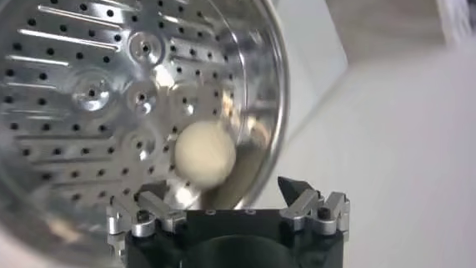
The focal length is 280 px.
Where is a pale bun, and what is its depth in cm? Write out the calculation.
Pixel: (205, 154)
Endpoints: (205, 120), (205, 189)
Size in the image = 189 - 120 = 69 px
Actual size: about 7.9 cm
Distance from the camera = focal length * actual size / size in the image = 280 * 7.9 / 69 = 32.1 cm
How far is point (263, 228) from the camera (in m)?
0.15
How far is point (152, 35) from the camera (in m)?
0.30
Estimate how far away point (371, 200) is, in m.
0.43
